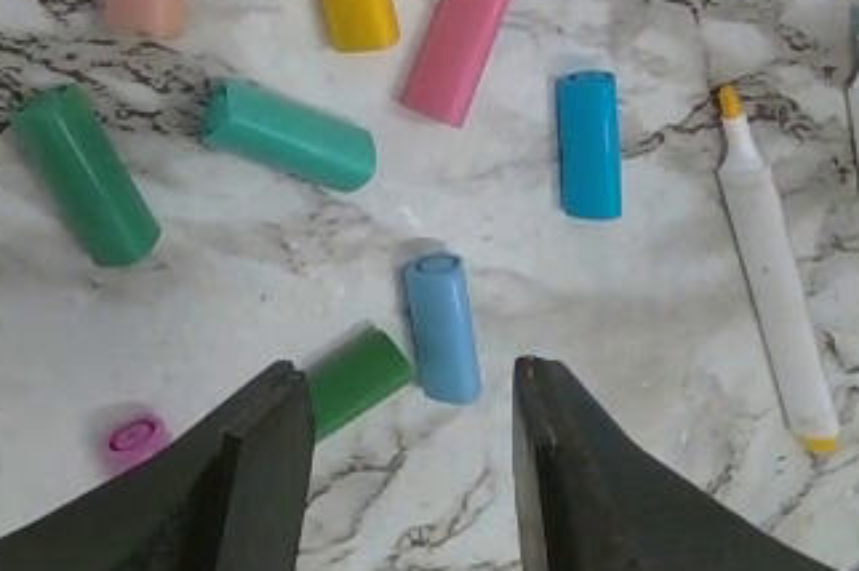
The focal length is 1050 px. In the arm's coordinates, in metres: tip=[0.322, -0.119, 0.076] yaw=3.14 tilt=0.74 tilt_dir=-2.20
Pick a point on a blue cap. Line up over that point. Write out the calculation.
Blue cap: at (436, 289)
Going straight down, the gripper lands at: (267, 265)
Gap right in the picture ≈ 0.033 m
Gap up in the picture ≈ -0.008 m
Picture right, in the arm's axes = (cos(yaw), sin(yaw)) = (cos(3.14), sin(3.14)) = (-1.000, 0.002)
Picture up, in the arm's axes = (-sin(yaw), cos(yaw)) = (-0.002, -1.000)
Move = gap right × picture right + gap up × picture up = 0.033 × (-1.000, 0.002) + (-0.008) × (-0.002, -1.000) = (-0.033, 0.008) m
Goal = tip + move = (0.322, -0.119) + (-0.033, 0.008) = (0.289, -0.111) m
Distance to move = √((-0.033)² + 0.008²) = 0.034 m
Lined up to begin with (within 0.02 m)? 0.034 ≥ 0.02, so no
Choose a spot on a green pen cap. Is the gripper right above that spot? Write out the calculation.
Green pen cap: at (57, 129)
Going straight down, the gripper lands at: (267, 265)
Gap right in the picture ≈ -0.036 m
Gap up in the picture ≈ 0.031 m
Picture right, in the arm's axes = (cos(yaw), sin(yaw)) = (cos(3.14), sin(3.14)) = (-1.000, 0.002)
Picture up, in the arm's axes = (-sin(yaw), cos(yaw)) = (-0.002, -1.000)
Move = gap right × picture right + gap up × picture up = -0.036 × (-1.000, 0.002) + 0.031 × (-0.002, -1.000) = (0.036, -0.031) m
Goal = tip + move = (0.322, -0.119) + (0.036, -0.031) = (0.358, -0.150) m
Distance to move = √(0.036² + (-0.031)²) = 0.048 m
Lined up (within 0.02 m)? 0.048 ≥ 0.02, so no
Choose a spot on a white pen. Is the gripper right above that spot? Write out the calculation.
White pen: at (750, 190)
Going straight down, the gripper lands at: (267, 265)
Gap right in the picture ≈ 0.115 m
Gap up in the picture ≈ 0.003 m
Picture right, in the arm's axes = (cos(yaw), sin(yaw)) = (cos(3.14), sin(3.14)) = (-1.000, 0.002)
Picture up, in the arm's axes = (-sin(yaw), cos(yaw)) = (-0.002, -1.000)
Move = gap right × picture right + gap up × picture up = 0.115 × (-1.000, 0.002) + 0.003 × (-0.002, -1.000) = (-0.115, -0.003) m
Goal = tip + move = (0.322, -0.119) + (-0.115, -0.003) = (0.207, -0.122) m
Distance to move = √((-0.115)² + (-0.003)²) = 0.115 m
Lined up (within 0.02 m)? 0.115 ≥ 0.02, so no
